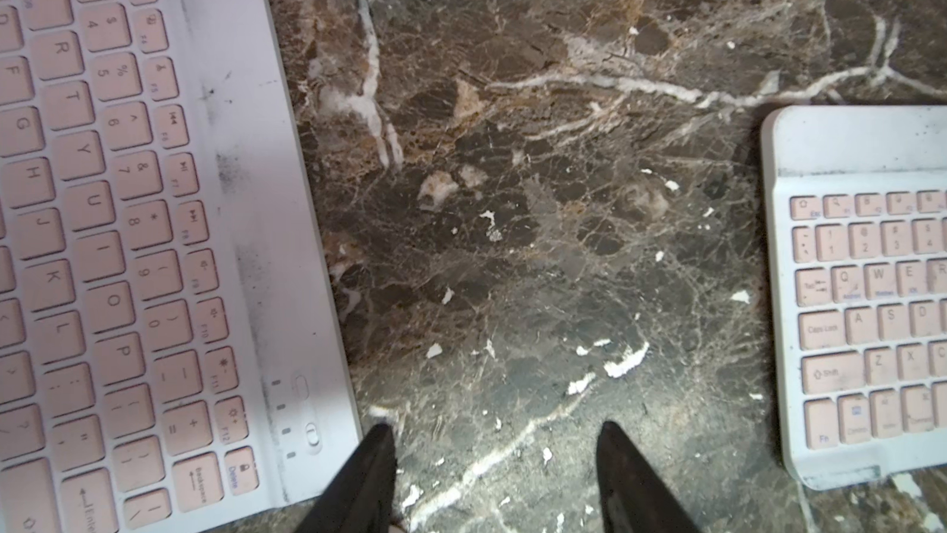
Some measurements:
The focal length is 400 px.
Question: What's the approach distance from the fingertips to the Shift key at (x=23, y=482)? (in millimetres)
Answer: It's 18 millimetres.

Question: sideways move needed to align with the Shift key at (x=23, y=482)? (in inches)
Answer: Just about 6.1 inches to the left.

